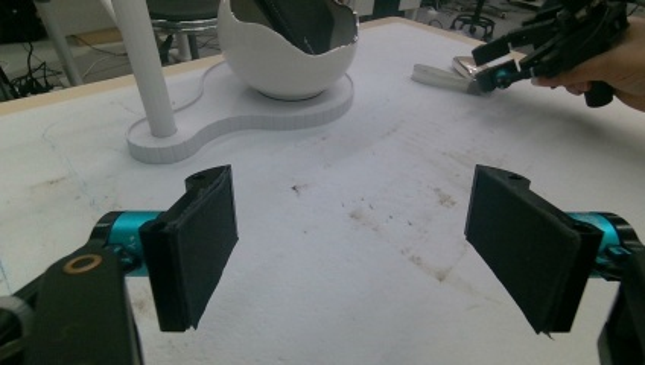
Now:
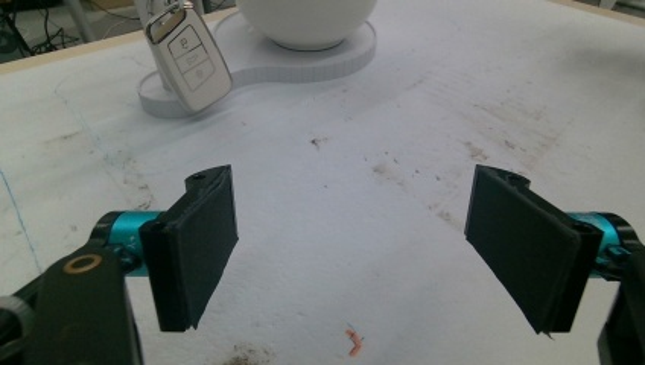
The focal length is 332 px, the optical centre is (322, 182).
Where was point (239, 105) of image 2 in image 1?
[224, 152]
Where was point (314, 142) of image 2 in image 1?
[294, 188]
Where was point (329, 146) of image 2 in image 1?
[309, 193]
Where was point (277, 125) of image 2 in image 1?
[260, 171]
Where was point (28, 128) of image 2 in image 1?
[13, 173]
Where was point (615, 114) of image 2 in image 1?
[566, 163]
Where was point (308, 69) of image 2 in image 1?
[290, 118]
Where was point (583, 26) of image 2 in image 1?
hidden
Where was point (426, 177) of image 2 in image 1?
[399, 222]
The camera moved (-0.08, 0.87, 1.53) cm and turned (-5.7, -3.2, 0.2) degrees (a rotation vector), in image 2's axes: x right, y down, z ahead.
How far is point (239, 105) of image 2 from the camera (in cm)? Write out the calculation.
Match in image 1: (224, 152)
Lens distortion: small
With the camera's turn undone = (224, 152) rotated by (5.7, 3.2, -0.2) degrees = (242, 119)
Disparity in y = 119 - 105 = 14 px
Pixels from centre = 119 - 182 = -63 px
Depth = (focal length · move down - pixels from centre · move ahead) / disparity = (332 · 0.87 - (-63) · 1.53) / 14 = (288.84 - (-96.39)) / 14 = 385.23 / 14 = 27.5 cm
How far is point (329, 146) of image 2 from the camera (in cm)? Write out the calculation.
Match in image 1: (309, 193)
Lens distortion: small
With the camera's turn undone = (309, 193) rotated by (5.7, 3.2, -0.2) degrees = (328, 160)
Disparity in y = 160 - 146 = 14 px
Pixels from centre = 160 - 182 = -22 px
Depth = (focal length · move down - pixels from centre · move ahead) / disparity = (332 · 0.87 - (-22) · 1.53) / 14 = (288.84 - (-33.66)) / 14 = 322.5 / 14 = 23.0 cm
